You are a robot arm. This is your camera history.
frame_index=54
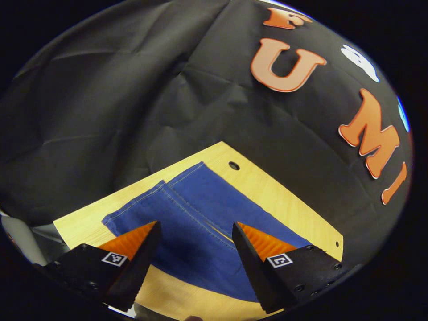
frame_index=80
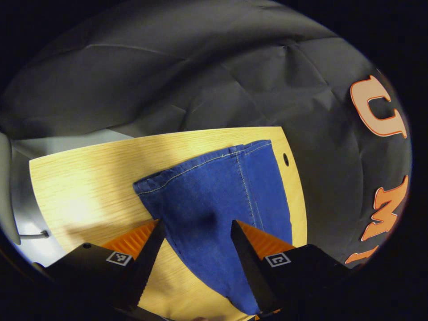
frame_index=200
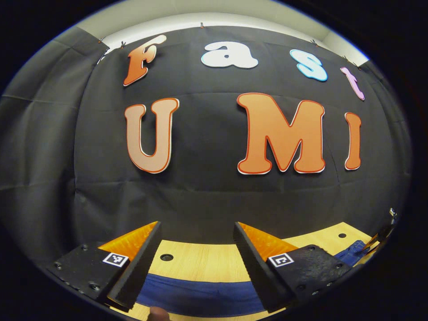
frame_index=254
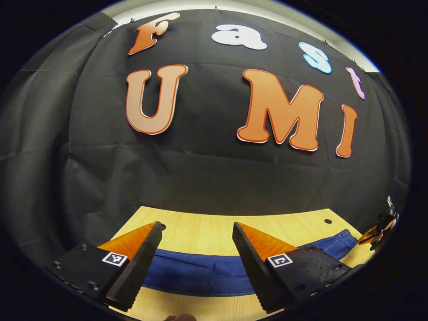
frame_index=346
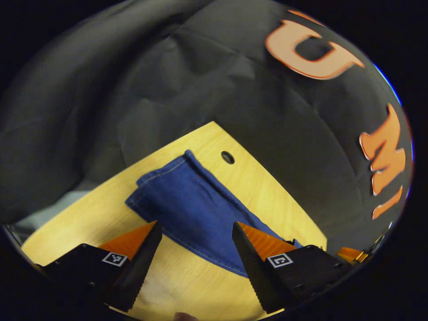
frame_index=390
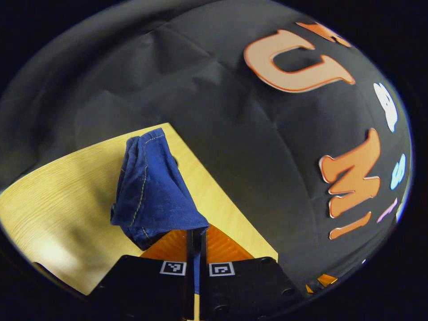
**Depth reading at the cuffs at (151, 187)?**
approximately 0.121 metres

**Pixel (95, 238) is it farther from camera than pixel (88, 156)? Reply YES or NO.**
NO

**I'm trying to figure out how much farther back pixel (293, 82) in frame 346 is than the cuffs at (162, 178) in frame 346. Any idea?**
approximately 0.096 metres

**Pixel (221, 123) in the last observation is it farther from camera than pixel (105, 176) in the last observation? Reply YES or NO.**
YES

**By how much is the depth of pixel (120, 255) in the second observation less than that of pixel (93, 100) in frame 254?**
0.352 metres

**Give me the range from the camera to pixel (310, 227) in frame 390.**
approximately 0.535 metres

